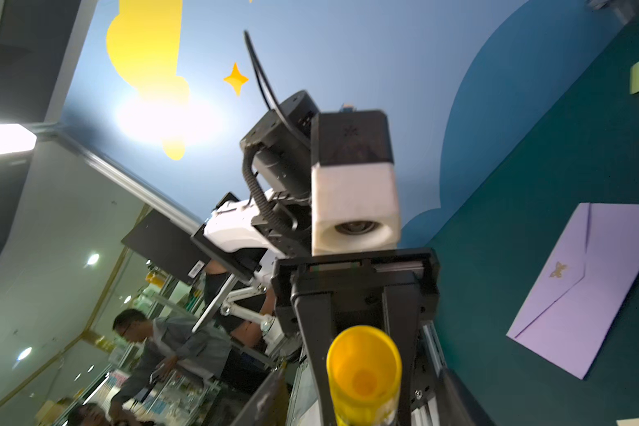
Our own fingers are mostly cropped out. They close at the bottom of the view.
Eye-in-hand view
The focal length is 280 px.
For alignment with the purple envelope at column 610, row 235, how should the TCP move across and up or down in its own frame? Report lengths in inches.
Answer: right 12.6, then down 3.0
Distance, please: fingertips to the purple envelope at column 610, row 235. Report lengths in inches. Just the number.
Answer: 16.3
